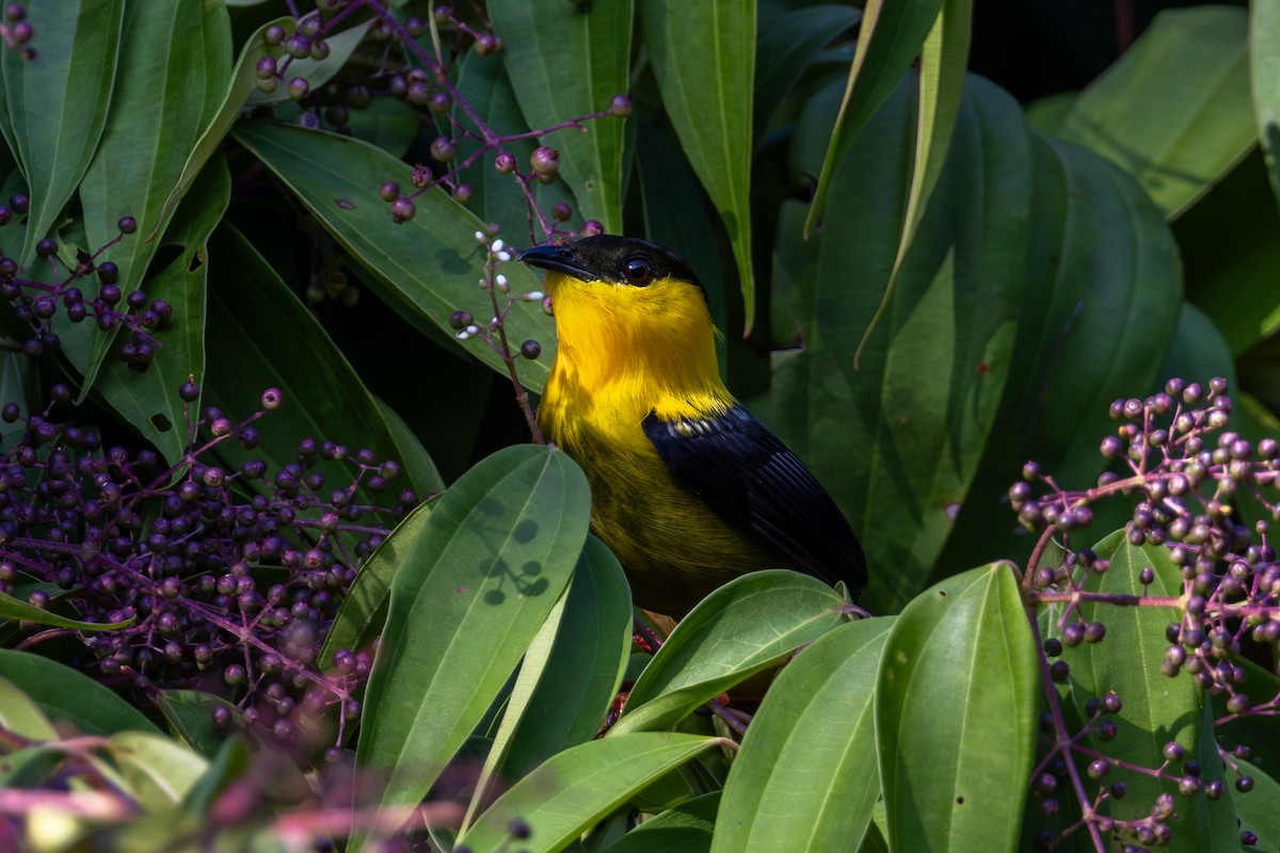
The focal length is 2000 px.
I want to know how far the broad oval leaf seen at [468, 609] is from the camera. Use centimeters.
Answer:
28.8 cm or so.
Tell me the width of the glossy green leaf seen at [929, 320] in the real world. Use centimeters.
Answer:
My estimate is 4.6 cm.
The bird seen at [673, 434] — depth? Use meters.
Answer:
Estimated at 0.381 m.
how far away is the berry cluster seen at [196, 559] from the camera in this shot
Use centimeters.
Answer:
About 30.4 cm from the camera.
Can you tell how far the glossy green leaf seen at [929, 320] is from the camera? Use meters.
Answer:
About 0.418 m from the camera.
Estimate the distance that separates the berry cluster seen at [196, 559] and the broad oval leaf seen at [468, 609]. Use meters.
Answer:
Around 0.047 m, point to point.
